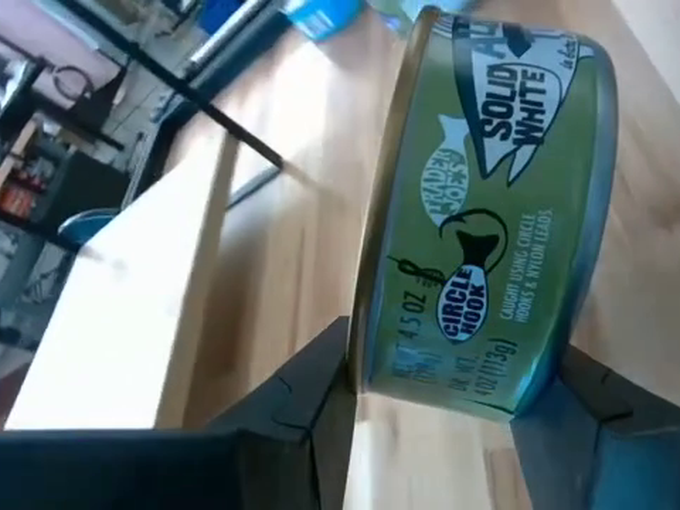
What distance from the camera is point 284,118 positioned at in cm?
35.1

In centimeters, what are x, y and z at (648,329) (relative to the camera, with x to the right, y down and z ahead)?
(8.2, 2.0, 11.4)

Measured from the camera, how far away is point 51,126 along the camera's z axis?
3986 mm

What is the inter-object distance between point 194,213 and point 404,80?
20.8 centimetres

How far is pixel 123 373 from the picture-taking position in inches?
8.94

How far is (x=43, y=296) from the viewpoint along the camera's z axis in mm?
3402

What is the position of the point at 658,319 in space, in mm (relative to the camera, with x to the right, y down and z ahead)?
(85, 17, 114)

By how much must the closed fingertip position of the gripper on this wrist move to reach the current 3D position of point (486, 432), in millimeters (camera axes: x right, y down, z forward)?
(23, 34, 26)

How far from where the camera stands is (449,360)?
0.075m

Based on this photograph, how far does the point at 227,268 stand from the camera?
303mm

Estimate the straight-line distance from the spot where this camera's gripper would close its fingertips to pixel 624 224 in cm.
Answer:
7.5

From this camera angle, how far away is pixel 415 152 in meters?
0.067

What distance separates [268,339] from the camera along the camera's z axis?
23.5cm

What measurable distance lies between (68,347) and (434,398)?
288 mm

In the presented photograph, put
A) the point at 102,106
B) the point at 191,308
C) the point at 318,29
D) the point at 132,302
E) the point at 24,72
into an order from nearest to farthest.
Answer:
1. the point at 191,308
2. the point at 132,302
3. the point at 318,29
4. the point at 24,72
5. the point at 102,106

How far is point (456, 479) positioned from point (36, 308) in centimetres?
363.6

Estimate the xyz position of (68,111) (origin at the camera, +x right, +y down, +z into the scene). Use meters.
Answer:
(-2.286, -1.220, 4.129)

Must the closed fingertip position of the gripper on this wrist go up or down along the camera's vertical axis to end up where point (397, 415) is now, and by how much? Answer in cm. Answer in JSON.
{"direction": "down", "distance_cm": 3.6}

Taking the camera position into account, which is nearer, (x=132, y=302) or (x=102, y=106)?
(x=132, y=302)

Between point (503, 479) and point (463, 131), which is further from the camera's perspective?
point (503, 479)

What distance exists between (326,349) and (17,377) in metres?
4.230

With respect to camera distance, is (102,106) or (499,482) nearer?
(499,482)

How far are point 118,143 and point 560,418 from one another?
478.8 centimetres

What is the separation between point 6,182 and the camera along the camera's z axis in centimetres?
331.5

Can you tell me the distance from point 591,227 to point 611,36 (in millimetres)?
146

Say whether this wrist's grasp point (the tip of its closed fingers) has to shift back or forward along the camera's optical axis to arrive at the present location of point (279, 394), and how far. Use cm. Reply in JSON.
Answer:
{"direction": "back", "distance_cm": 3.9}

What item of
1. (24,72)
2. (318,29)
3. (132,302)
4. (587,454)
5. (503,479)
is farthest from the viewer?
(24,72)
